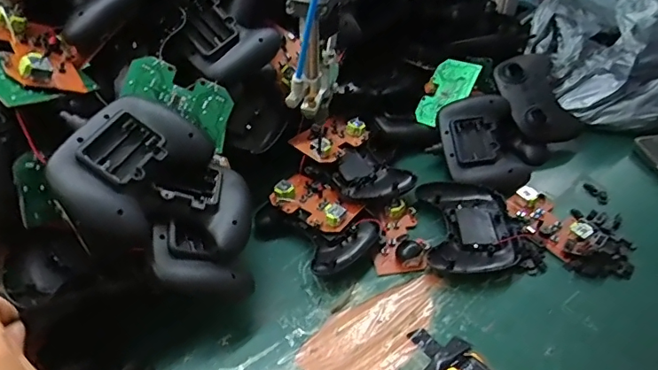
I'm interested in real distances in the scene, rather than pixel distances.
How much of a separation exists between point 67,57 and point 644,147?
61.6 cm

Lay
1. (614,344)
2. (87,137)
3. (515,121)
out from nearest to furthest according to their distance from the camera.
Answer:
(87,137)
(614,344)
(515,121)

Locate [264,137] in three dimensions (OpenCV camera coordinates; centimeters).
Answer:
(-6.8, -5.0, 52.4)

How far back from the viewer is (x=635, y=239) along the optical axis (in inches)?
19.72

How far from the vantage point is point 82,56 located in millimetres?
442

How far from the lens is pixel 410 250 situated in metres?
0.479

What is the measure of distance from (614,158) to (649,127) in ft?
0.269

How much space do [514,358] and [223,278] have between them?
250 millimetres

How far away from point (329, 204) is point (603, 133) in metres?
0.378

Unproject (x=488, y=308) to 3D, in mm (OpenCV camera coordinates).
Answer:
(143, 111, 446)

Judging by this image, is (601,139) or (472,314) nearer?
(472,314)

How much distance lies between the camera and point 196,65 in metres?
0.468

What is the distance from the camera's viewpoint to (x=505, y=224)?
1.649 ft

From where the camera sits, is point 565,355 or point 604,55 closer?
point 565,355

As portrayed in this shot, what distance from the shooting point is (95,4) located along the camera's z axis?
42.7cm

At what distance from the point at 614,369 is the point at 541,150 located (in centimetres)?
27.4

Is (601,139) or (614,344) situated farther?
(601,139)

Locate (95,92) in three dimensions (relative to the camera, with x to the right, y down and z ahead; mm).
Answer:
(-200, -79, 423)

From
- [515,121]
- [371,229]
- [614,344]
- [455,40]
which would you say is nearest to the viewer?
[614,344]

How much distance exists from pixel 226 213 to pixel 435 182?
0.244 meters

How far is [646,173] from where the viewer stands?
1.851 feet

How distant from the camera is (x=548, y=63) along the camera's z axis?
0.615 m

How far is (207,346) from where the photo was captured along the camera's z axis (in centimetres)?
42.2
